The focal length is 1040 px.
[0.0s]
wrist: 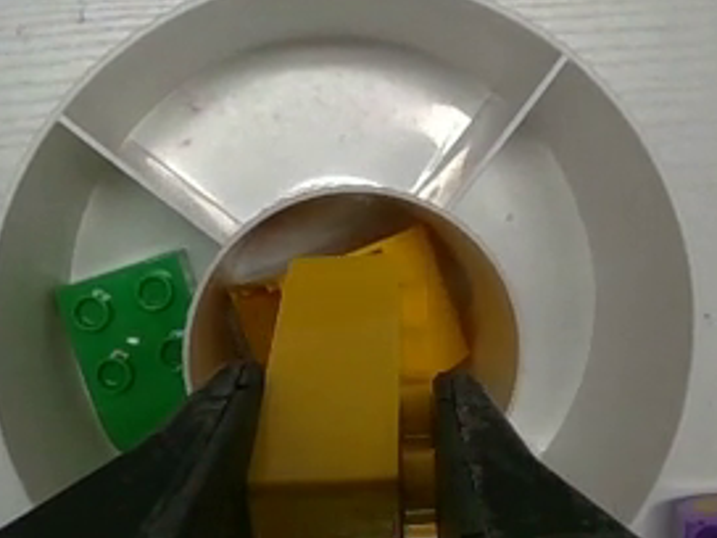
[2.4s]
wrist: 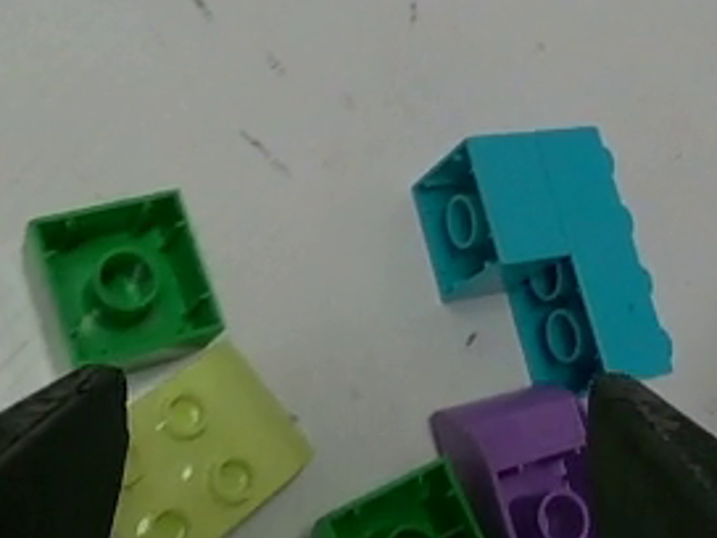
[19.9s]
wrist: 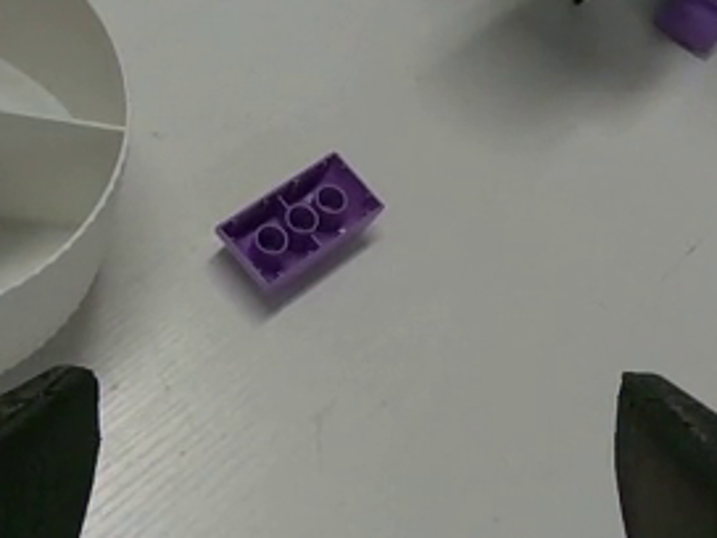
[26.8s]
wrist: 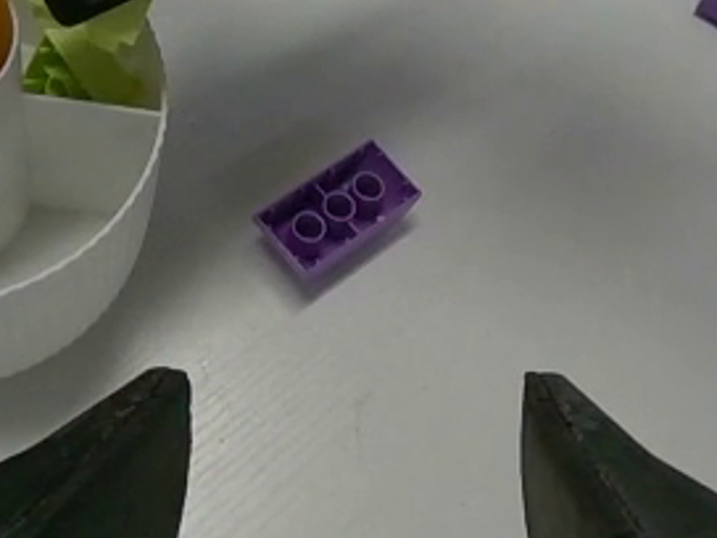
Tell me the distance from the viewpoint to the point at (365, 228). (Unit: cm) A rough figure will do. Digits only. 41
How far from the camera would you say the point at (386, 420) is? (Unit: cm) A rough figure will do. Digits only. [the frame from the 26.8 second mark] 40
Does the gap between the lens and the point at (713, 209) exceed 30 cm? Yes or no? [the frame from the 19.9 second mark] Yes.
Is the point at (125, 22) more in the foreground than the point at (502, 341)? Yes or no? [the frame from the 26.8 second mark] Yes.
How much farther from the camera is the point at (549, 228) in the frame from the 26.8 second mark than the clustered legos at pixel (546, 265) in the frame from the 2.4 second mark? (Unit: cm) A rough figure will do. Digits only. 21
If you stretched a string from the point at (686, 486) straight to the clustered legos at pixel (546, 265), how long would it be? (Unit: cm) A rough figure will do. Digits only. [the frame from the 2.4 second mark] 15
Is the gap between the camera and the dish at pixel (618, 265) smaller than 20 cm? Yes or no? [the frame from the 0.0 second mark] No.
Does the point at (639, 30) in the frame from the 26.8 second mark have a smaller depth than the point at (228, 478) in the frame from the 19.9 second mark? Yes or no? No.
